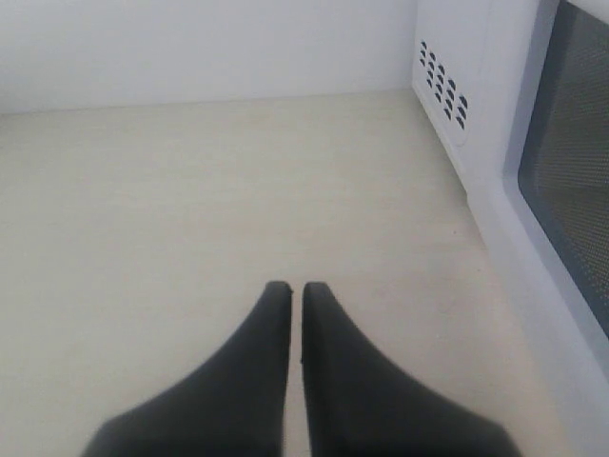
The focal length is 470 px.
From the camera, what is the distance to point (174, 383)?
292mm

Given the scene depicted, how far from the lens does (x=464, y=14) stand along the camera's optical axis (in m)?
0.378

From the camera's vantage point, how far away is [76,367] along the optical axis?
12.05 inches

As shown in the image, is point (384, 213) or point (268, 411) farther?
point (384, 213)

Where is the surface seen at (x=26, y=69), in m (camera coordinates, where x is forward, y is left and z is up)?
(0.572, 0.334, 0.167)

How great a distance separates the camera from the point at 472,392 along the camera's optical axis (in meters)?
0.274

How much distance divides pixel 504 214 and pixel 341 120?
0.269 metres

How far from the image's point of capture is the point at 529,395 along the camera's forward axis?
27.0 cm

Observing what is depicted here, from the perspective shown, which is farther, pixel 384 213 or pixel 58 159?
pixel 58 159

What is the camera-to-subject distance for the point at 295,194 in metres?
0.441

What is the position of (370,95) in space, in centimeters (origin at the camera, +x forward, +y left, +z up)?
(60.3, -8.7, 14.3)

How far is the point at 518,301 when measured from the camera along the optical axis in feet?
0.981

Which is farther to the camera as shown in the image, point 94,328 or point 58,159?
point 58,159

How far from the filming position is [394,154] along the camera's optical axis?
1.590 ft

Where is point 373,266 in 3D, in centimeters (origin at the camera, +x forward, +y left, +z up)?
(36.0, -5.4, -4.5)

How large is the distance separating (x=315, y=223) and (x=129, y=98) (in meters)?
0.338

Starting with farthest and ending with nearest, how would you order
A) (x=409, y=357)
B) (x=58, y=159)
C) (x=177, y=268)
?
1. (x=58, y=159)
2. (x=177, y=268)
3. (x=409, y=357)

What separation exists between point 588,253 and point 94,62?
0.550 meters

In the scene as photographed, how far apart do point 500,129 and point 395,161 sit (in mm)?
157

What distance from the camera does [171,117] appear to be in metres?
0.589

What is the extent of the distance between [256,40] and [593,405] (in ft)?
1.585

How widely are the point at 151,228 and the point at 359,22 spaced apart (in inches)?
13.10

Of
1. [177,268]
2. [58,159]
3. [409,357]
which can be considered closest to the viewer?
[409,357]
